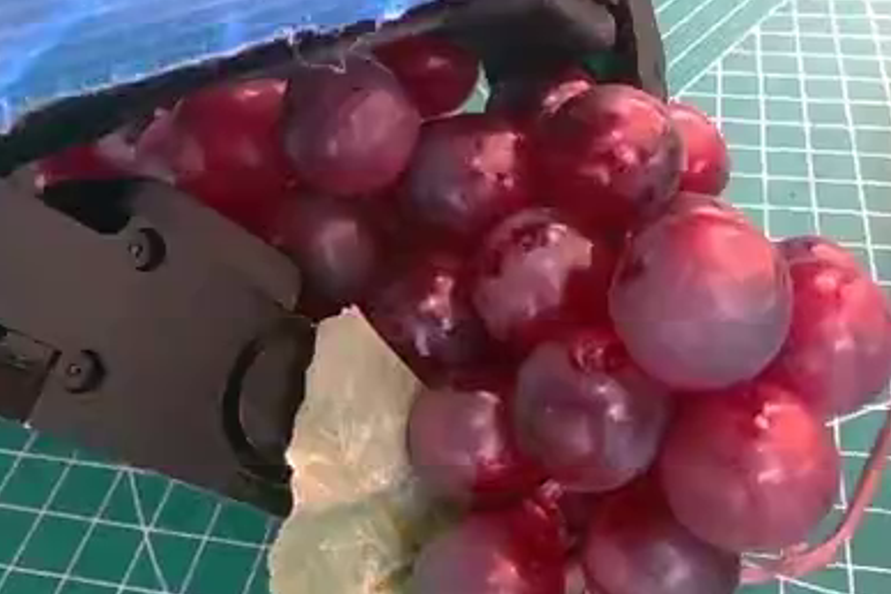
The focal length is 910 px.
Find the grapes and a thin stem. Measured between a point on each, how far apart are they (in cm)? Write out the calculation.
Grapes: pixel (579, 385), depth ~ 9.5 cm
Thin stem: pixel (887, 440), depth ~ 14.5 cm
Offset in the image plane ~ 5.8 cm
Depth offset = 14.5 - 9.5 = 5.0 cm
Total distance = sqrt(offset in the image plane**2 + depth offset**2) = sqrt(5.8**2 + 5.0**2) = 7.7 cm
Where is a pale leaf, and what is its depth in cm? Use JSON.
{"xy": [353, 576], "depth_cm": 9.7}
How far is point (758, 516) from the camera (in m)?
0.09
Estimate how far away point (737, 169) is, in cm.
20.2
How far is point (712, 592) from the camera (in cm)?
9.2
